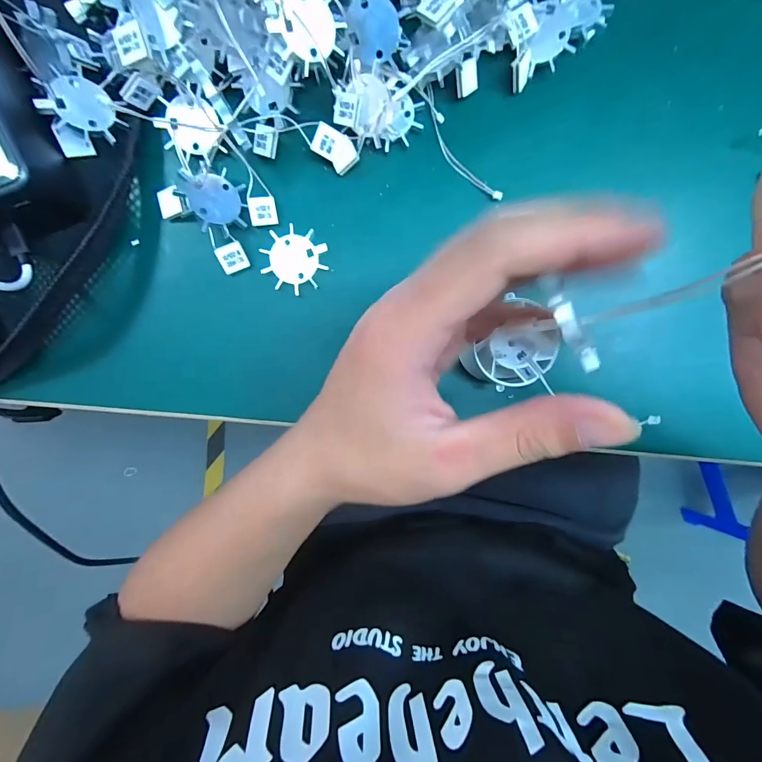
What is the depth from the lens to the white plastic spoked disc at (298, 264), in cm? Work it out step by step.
Edges: (293, 225), (293, 288)
True size parallel to the image plane: about 3.9 cm
Size in pixels = 288 - 225 = 63 px
Focal length: about 390 px
Depth = focal length * true size / size in pixels = 390 * 3.9 / 63 = 24.1 cm
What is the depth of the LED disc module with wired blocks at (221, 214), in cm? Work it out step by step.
Edges: (158, 191), (246, 269)
True size parallel to the image plane: about 6.8 cm
Size in pixels = sqrt((246 - 158)^2 + (269 - 191)^2) = 118 px
Depth = focal length * true size / size in pixels = 390 * 6.8 / 118 = 22.5 cm
